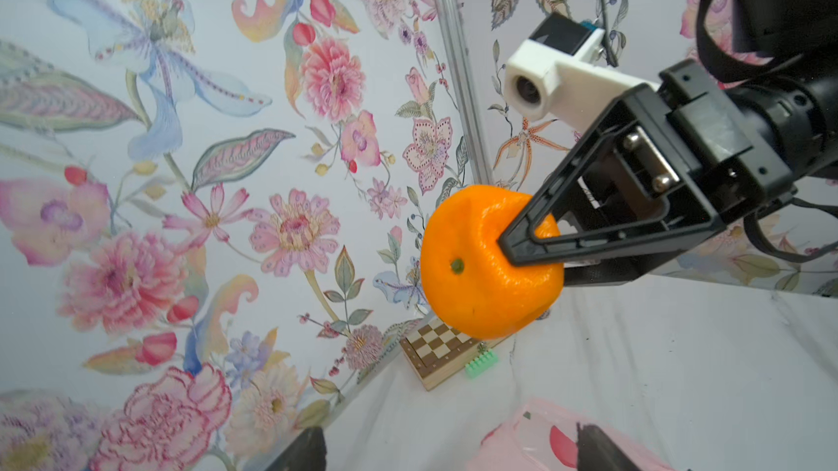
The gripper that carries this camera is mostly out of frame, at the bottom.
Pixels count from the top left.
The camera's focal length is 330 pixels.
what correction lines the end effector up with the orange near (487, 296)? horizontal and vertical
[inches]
right by 0.6 inches, then up by 0.3 inches
